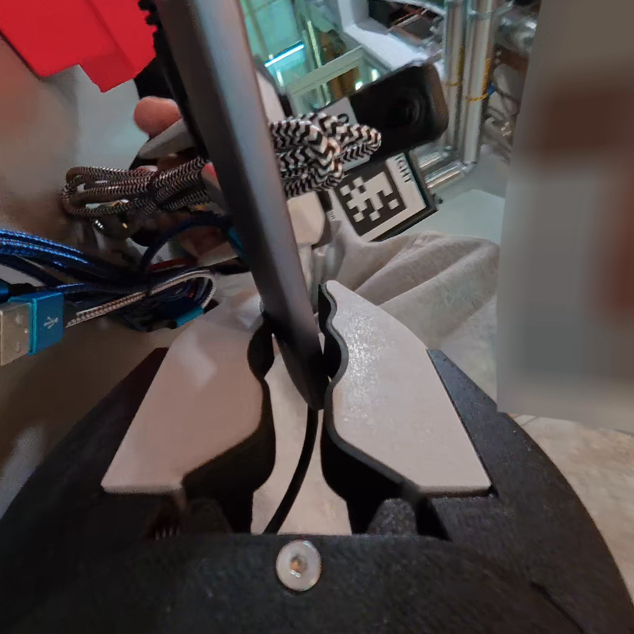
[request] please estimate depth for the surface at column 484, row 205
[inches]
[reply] About 125.1 inches.
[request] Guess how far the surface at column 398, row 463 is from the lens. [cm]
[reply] About 6.8 centimetres.
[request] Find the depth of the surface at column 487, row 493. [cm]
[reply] About 6.4 centimetres.
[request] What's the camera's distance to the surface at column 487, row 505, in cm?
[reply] About 6.2 centimetres.
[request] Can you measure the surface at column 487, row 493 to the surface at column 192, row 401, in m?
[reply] About 0.058 metres.
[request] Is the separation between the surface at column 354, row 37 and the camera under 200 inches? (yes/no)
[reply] Yes.
